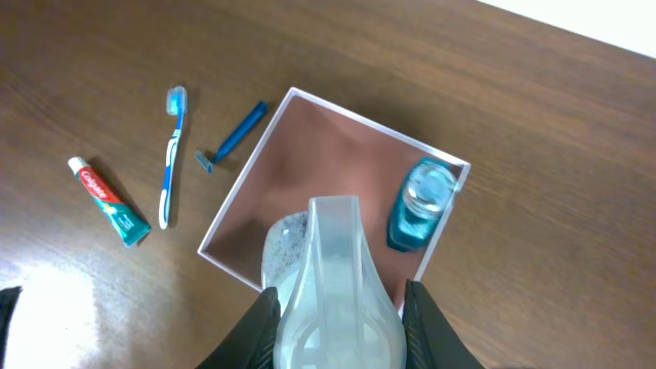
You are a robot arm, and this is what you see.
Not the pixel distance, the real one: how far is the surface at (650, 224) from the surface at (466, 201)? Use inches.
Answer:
7.6
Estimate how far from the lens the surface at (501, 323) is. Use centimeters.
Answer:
35.5
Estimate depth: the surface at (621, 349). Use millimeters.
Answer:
337
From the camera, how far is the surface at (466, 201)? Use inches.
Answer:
15.3
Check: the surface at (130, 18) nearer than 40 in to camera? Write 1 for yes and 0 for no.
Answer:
1
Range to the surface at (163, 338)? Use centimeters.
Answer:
39.2
